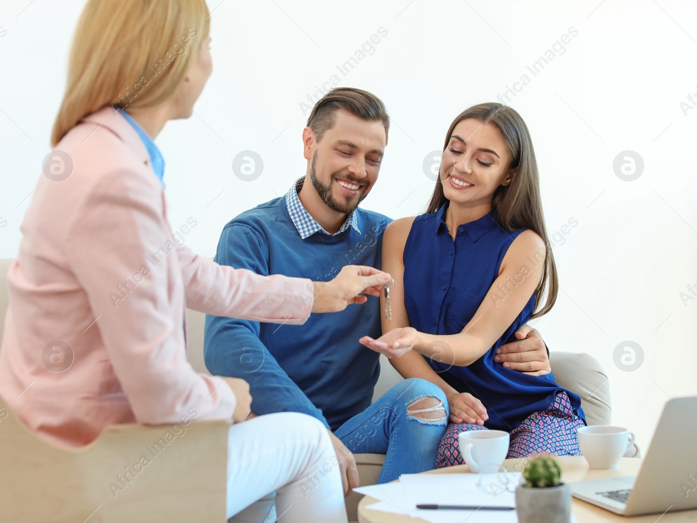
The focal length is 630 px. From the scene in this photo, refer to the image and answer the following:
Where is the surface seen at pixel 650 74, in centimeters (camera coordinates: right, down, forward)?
(157, -97, 328)

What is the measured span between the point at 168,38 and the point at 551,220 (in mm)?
2558

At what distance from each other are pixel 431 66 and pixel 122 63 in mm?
2207

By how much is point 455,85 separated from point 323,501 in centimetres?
235

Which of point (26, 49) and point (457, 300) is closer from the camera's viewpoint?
point (457, 300)

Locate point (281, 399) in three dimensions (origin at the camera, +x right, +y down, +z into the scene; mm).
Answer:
(-166, 343, 1560)

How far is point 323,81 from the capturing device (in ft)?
8.98

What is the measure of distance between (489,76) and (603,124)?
0.68 meters

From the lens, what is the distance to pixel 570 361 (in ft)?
7.06

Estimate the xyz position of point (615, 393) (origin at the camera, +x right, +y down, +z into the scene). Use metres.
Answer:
(1.39, 0.69, 3.29)

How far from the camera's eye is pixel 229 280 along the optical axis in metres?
1.25

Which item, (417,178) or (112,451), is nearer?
(112,451)

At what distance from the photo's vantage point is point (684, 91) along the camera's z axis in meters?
3.32

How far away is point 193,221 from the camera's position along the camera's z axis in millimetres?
2538

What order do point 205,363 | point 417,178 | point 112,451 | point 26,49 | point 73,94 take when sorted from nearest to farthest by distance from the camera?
point 112,451
point 73,94
point 205,363
point 26,49
point 417,178

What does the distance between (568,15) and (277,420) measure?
2.87 metres

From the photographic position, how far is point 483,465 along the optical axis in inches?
47.8

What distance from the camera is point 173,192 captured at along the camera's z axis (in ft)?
8.30

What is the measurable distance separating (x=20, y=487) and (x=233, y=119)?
2.02 meters

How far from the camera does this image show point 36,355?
893mm

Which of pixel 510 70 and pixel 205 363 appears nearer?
pixel 205 363

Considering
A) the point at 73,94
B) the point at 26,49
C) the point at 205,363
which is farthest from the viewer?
the point at 26,49

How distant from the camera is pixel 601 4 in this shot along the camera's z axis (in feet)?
10.5
